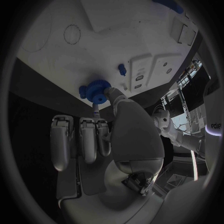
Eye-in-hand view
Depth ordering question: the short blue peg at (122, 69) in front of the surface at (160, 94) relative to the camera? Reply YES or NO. YES
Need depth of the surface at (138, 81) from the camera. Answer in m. 0.169
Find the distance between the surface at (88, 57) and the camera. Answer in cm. 8.7
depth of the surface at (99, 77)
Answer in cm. 13.3
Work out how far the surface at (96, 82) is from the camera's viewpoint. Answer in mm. 124
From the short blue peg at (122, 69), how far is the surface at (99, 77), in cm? 5.3
